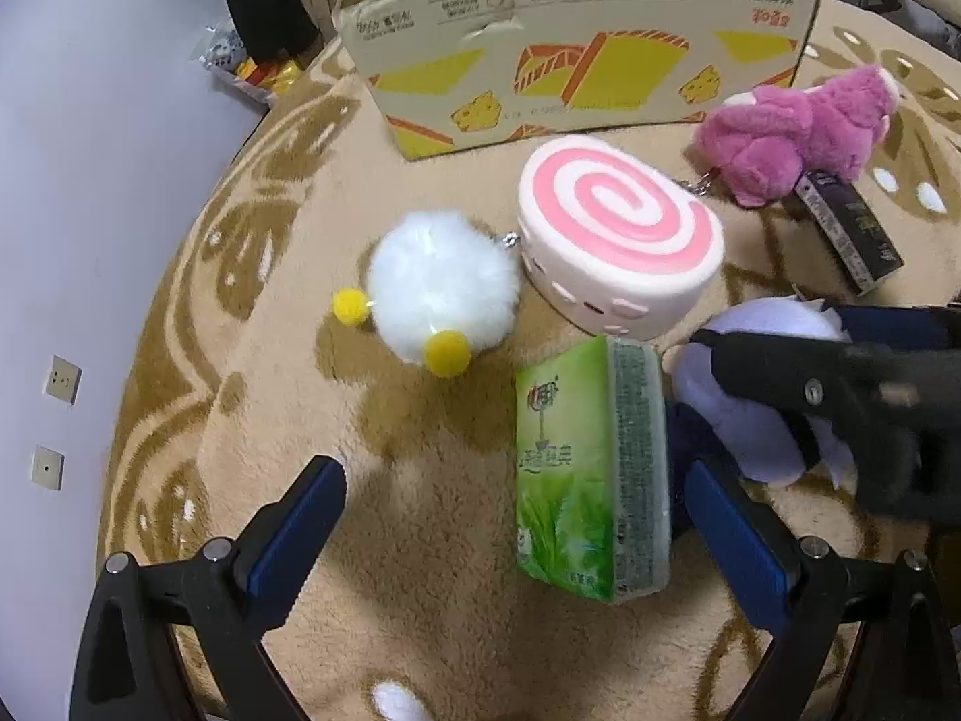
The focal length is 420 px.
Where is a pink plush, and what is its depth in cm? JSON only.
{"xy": [766, 136], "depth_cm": 15.1}
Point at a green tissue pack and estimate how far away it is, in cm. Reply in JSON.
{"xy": [594, 523], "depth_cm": 10.1}
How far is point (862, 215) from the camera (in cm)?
14.8
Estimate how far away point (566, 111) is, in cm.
20.7
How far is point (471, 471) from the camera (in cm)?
15.7
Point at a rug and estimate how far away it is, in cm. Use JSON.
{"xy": [425, 657], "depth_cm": 12.8}
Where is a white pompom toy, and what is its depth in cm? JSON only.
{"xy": [444, 286], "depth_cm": 14.6}
